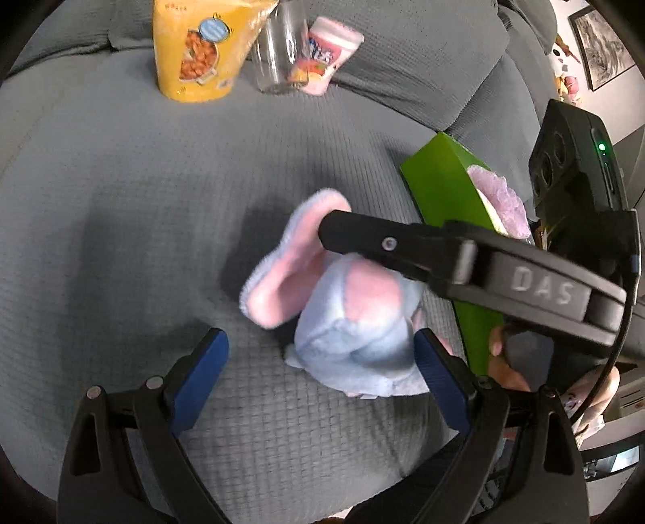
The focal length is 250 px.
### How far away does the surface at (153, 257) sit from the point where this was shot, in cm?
approx. 11.7 cm

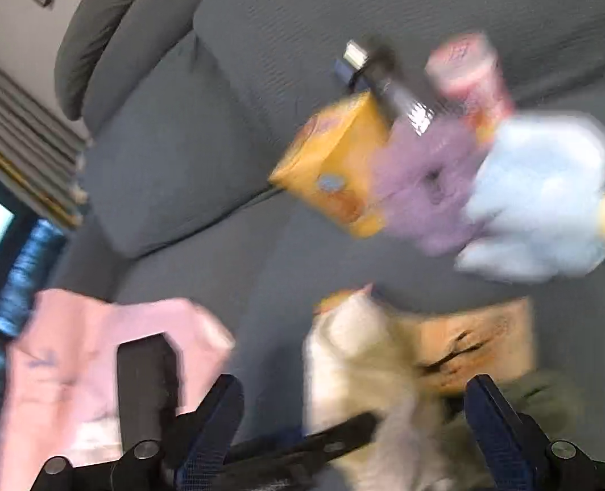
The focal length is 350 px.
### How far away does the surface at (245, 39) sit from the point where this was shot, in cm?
approx. 42.2 cm

